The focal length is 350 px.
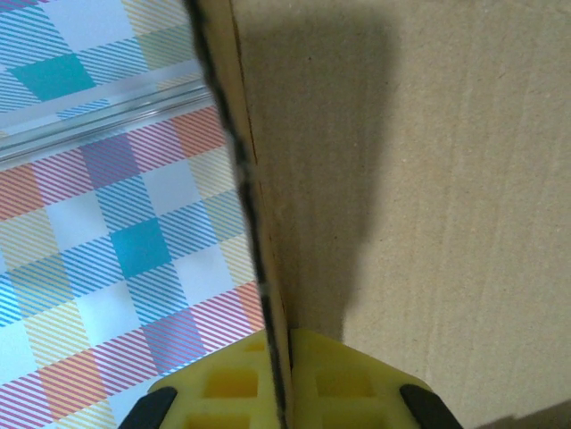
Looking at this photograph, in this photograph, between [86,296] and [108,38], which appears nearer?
[108,38]

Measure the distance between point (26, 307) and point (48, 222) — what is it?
14.8cm

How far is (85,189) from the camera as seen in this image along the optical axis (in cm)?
63.3

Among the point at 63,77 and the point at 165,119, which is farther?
the point at 165,119

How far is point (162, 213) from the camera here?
645mm

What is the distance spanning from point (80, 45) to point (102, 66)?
5.4cm

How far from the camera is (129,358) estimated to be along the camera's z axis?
0.593m

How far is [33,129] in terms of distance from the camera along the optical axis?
2.004 ft

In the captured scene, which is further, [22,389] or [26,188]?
[26,188]

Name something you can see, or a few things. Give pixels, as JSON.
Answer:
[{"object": "upright cardboard panel", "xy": [446, 223]}]

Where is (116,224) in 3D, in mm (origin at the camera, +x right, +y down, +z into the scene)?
(-298, 16, 630)

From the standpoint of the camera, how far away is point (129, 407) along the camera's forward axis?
0.580m

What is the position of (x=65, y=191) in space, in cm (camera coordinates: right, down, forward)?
(-39.0, -4.3, 62.8)

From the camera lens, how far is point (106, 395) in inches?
22.75

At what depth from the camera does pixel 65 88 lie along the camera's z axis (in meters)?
0.550

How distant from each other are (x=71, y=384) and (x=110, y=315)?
122 millimetres

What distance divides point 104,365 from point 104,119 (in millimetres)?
432

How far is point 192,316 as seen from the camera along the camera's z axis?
0.619 metres
